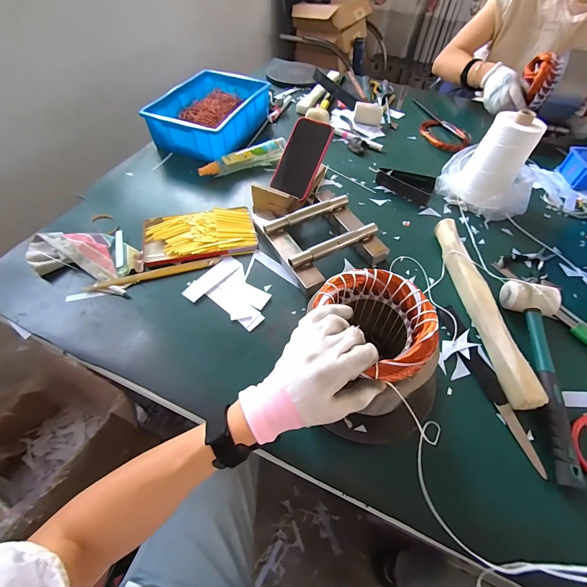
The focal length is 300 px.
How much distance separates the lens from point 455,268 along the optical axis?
510 mm

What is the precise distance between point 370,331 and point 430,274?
19.8cm

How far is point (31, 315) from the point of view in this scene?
0.454m

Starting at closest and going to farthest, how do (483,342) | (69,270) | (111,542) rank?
(111,542) < (483,342) < (69,270)

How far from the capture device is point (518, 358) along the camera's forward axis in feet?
1.327

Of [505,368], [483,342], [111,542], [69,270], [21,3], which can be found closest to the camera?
[111,542]

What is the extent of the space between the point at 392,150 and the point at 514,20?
1.829 feet

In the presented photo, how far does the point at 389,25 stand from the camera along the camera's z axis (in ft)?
7.112

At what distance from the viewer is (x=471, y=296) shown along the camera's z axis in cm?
47.2

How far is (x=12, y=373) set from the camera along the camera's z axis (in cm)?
72.8

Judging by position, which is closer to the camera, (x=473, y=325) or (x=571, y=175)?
(x=473, y=325)

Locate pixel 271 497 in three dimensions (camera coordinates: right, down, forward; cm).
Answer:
(-6.7, 63.4, 94.7)

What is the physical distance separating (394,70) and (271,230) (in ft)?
7.772

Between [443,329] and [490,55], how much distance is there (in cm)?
97.1

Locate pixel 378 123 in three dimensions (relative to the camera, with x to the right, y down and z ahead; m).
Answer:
(0.231, -0.463, 0.816)

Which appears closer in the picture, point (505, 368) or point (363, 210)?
point (505, 368)

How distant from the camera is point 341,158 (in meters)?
0.737

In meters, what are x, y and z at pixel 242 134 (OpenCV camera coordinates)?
(-0.121, -0.383, 0.729)

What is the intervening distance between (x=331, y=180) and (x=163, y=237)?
38.1cm

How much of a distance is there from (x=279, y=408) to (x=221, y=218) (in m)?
0.406

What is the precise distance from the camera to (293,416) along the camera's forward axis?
29.2 cm

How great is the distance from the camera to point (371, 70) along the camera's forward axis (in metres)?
2.288

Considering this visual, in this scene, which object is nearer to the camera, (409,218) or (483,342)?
(483,342)
